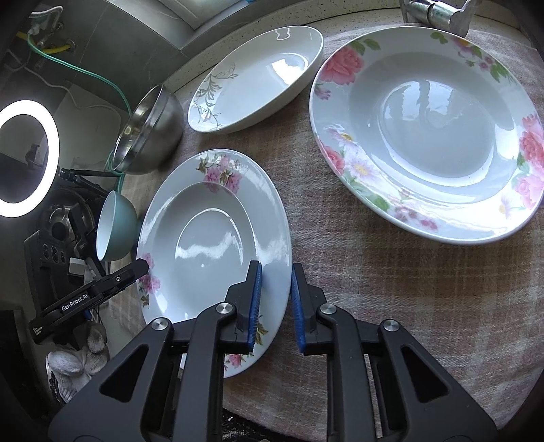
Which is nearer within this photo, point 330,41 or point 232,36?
point 330,41

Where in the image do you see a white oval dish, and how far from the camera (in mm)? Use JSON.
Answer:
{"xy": [254, 79], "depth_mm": 223}

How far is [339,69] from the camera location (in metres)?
0.13

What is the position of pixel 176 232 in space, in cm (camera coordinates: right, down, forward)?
(-10.2, 1.8, 20.4)

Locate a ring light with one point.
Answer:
(23,155)

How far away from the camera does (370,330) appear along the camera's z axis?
0.222 feet

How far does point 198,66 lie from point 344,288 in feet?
1.71

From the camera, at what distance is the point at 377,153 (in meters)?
0.11

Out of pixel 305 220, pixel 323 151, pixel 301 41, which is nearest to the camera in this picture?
pixel 323 151

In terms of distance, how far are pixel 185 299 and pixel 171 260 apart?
4.5 cm

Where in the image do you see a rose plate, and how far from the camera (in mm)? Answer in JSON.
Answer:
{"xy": [429, 137], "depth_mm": 109}

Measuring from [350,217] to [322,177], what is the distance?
0.03 meters

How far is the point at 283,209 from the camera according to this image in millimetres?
124

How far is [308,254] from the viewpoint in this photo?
13.8 cm

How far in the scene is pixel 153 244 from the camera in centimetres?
20.7

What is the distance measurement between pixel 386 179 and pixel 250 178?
0.294 ft

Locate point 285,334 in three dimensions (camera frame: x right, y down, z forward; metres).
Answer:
(0.009, 0.084, 0.131)

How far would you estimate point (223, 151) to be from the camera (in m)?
0.17

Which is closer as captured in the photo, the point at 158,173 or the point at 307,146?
the point at 307,146

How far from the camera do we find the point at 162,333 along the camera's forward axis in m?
0.06
